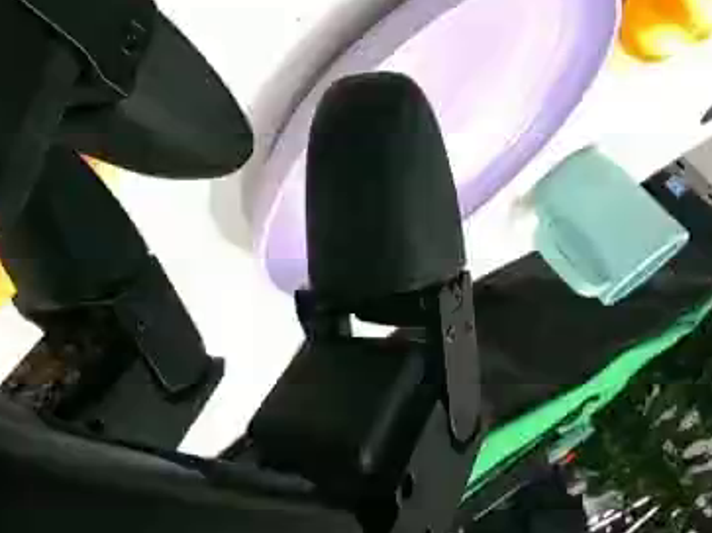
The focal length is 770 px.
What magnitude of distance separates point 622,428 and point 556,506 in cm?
69.3

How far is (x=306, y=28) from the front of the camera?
0.841 feet

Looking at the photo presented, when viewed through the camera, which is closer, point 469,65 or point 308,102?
point 308,102

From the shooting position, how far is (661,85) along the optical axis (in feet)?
1.815

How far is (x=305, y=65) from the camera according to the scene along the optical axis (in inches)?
10.66

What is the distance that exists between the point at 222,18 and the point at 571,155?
37.6 cm

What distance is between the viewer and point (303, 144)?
0.269 m

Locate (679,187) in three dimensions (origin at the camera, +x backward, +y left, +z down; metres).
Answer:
(-1.211, -0.511, -0.125)

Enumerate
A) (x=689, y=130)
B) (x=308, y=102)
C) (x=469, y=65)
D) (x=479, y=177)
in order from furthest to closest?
1. (x=689, y=130)
2. (x=479, y=177)
3. (x=469, y=65)
4. (x=308, y=102)

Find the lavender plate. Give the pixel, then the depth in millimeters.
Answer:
(497, 48), 350 millimeters

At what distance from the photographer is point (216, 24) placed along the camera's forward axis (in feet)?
0.749

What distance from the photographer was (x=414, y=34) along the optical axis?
25.4cm

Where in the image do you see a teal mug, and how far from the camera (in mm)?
[609, 226], 526 mm

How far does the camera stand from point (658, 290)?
103.7cm

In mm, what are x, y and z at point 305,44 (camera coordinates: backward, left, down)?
(-262, 17, -73)

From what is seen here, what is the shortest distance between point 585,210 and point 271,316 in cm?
24.1

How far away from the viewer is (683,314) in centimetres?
106.3

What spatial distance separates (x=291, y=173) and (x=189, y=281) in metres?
0.084

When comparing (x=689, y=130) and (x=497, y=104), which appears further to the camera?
(x=689, y=130)
